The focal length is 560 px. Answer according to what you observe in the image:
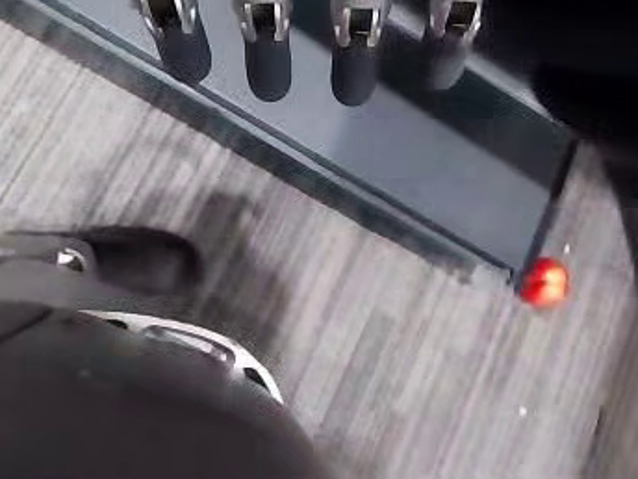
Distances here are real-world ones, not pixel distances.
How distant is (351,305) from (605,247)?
34.0cm

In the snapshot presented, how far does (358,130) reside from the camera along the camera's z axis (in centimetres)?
47.0

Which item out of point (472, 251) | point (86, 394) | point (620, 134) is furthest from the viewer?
point (472, 251)

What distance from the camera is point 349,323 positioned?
0.603m

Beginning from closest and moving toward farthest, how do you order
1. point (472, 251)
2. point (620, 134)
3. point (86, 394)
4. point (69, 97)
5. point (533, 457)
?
point (620, 134), point (86, 394), point (472, 251), point (69, 97), point (533, 457)

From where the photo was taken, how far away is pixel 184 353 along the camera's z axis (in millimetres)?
179

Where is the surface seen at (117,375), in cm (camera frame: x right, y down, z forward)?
(-4.9, 3.3, 14.0)

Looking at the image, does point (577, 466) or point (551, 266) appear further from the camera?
point (577, 466)

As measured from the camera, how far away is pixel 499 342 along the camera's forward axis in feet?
2.130

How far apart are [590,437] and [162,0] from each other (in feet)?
2.361

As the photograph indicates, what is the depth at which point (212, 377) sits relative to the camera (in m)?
0.166

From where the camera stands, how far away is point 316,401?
59.0 centimetres

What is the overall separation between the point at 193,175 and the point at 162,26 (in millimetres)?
440

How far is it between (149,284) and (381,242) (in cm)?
24.6

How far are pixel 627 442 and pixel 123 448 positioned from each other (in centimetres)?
74.0

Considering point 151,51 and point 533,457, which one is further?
point 533,457

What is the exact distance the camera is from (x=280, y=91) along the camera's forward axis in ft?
0.562

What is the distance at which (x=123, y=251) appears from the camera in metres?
0.545

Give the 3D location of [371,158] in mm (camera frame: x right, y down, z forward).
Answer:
(45, -69, 473)

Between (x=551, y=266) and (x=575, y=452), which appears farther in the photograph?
(x=575, y=452)

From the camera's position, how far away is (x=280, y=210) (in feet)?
1.934

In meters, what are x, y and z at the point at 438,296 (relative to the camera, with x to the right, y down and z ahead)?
(0.136, 0.063, 0.632)

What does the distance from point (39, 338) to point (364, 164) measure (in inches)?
13.89
